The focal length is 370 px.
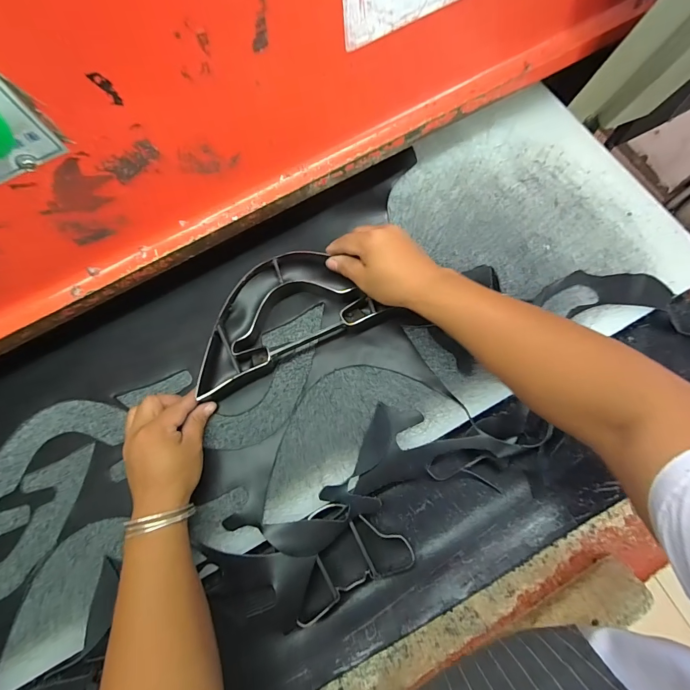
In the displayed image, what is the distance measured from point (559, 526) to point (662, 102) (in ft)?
2.151

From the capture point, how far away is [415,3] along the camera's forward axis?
0.327 m

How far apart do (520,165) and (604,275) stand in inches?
7.10

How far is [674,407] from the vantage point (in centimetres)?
25.6

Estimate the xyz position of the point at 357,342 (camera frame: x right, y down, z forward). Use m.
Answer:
(0.015, -0.003, 0.440)

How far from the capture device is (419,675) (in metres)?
0.358

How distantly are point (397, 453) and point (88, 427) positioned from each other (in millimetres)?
352

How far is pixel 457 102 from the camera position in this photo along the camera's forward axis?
440 millimetres

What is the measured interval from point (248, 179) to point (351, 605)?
463 mm

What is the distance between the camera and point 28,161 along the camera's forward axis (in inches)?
11.05

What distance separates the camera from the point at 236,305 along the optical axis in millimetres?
439

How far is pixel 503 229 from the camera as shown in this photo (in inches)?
18.44

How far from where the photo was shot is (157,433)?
1.181ft

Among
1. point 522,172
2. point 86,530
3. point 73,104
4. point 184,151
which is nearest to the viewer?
point 73,104

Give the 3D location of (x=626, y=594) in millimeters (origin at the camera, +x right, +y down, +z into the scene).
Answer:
(259, 229, 341)

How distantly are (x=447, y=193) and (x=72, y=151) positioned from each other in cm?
40.4

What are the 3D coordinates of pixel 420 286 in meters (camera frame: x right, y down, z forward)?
(0.073, -0.057, 0.359)

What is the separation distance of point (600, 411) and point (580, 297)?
0.197 m

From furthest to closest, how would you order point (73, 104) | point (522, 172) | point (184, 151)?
point (522, 172), point (184, 151), point (73, 104)

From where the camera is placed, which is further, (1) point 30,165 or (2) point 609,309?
(2) point 609,309

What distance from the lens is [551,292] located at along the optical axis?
44.0cm

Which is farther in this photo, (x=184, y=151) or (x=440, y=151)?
(x=440, y=151)
